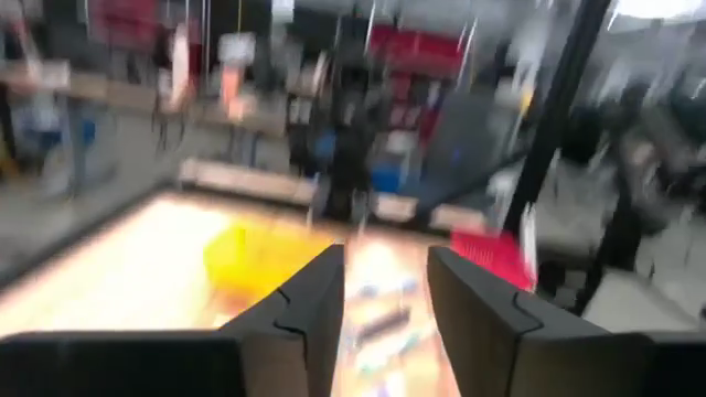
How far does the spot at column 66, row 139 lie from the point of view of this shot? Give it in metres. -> 2.349 m.
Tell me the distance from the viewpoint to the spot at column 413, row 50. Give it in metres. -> 3.623 m.
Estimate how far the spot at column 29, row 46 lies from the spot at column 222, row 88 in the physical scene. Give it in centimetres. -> 111.0 cm.
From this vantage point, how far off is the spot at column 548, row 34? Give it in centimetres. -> 336.9 cm.
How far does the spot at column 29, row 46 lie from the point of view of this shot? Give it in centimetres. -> 206.4 cm.
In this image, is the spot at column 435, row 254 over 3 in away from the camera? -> Yep.
